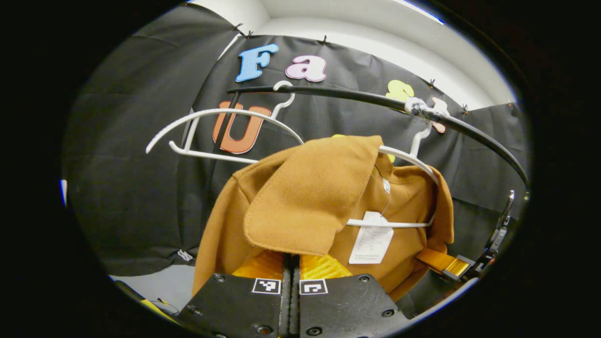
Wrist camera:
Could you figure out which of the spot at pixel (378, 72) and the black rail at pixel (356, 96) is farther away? The spot at pixel (378, 72)
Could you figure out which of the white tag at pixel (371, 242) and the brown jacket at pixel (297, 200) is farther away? The white tag
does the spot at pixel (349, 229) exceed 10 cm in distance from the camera Yes
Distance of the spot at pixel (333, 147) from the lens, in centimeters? 11.5 cm
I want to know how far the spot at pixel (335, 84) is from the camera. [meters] 0.654 m
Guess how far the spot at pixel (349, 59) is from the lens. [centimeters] 64.2 cm
